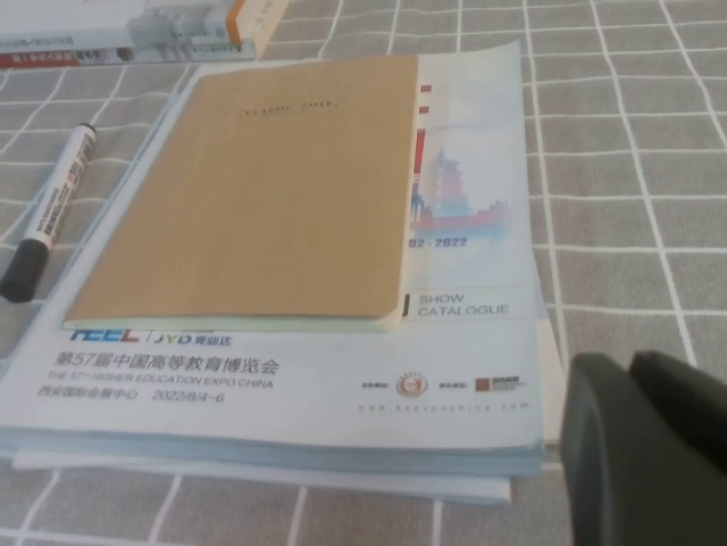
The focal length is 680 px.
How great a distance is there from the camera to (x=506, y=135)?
0.364m

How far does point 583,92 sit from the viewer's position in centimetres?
42.2

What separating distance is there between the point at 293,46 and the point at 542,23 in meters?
0.181

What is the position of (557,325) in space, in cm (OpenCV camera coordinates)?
(8.5, 1.9, 28.8)

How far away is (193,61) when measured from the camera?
1.660 feet

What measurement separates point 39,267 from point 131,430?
13.2 cm

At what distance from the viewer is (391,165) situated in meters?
0.343

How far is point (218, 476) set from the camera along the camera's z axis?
25.2 cm

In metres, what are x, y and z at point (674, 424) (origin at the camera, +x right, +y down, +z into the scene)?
(0.041, 0.018, 0.088)

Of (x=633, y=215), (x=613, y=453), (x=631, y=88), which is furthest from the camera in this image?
(x=631, y=88)

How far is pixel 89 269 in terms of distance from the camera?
1.043 ft

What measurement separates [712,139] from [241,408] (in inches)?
11.46

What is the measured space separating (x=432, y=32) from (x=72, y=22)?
0.872ft

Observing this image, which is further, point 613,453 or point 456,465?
point 456,465

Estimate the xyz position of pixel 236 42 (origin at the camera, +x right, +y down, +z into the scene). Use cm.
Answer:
(-8.3, -17.0, 49.1)

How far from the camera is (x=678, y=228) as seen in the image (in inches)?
12.76

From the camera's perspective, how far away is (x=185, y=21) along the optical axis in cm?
48.8

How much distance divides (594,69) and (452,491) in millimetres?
315

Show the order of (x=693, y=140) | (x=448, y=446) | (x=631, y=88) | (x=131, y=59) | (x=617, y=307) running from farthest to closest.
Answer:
1. (x=131, y=59)
2. (x=631, y=88)
3. (x=693, y=140)
4. (x=617, y=307)
5. (x=448, y=446)

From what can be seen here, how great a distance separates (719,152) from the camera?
1.192ft

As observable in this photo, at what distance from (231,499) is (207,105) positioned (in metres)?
0.251

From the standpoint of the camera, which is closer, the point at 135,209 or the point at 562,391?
the point at 562,391

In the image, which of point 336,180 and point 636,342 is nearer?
point 636,342
